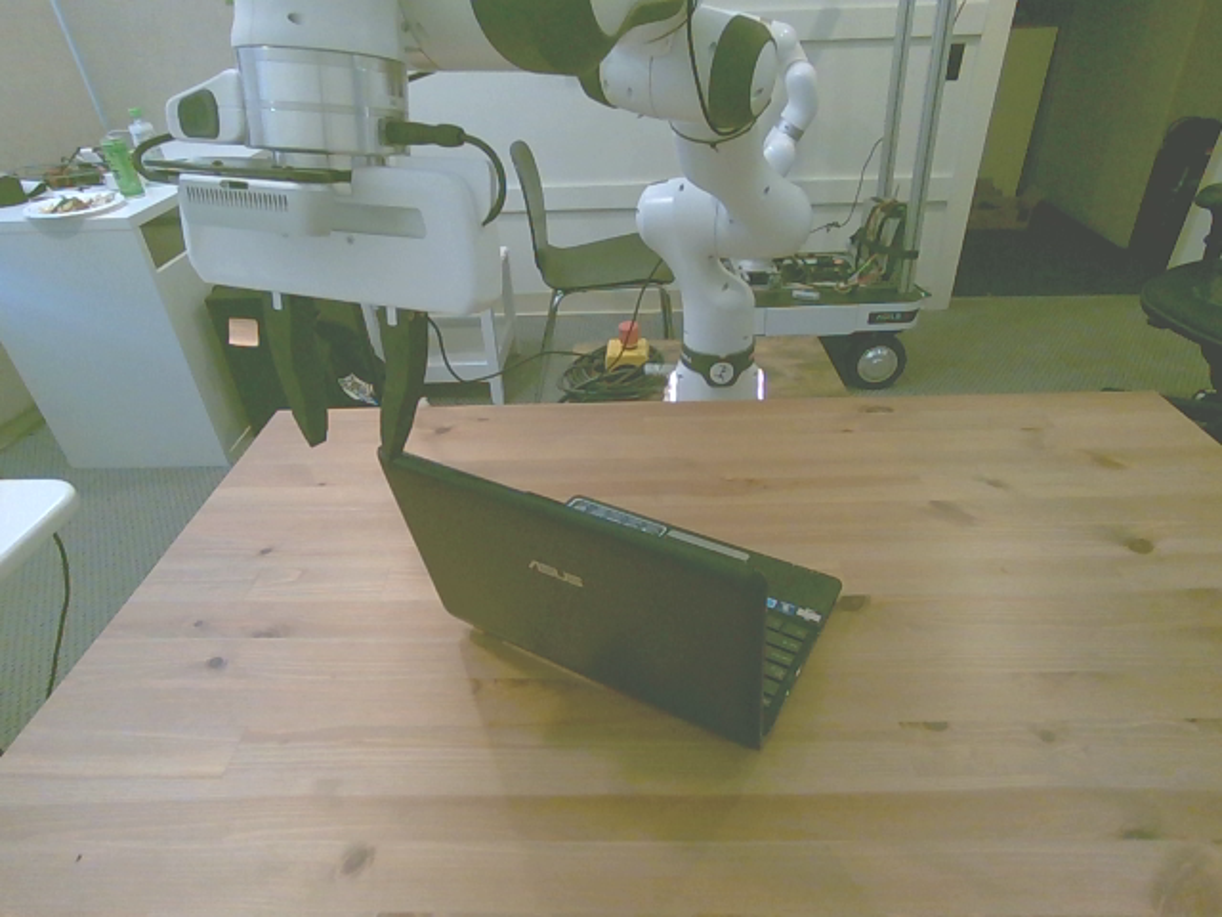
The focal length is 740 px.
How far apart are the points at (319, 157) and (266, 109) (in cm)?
3.1
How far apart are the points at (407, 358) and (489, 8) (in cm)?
19.1
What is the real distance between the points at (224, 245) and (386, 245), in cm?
11.4
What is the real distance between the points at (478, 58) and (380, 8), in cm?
6.7
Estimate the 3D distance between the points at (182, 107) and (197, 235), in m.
0.072
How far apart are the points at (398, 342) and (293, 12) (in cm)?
16.6
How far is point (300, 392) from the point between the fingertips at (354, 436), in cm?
4.2
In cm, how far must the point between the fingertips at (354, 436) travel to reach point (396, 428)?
4.5
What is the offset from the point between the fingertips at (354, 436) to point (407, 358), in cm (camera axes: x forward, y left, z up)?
-4.5, -4.7, 4.4
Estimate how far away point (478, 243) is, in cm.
39.1
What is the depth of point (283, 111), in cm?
36.8
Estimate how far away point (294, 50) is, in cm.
35.7
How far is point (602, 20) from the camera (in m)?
0.404
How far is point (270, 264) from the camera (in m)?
0.432
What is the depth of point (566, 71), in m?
0.423
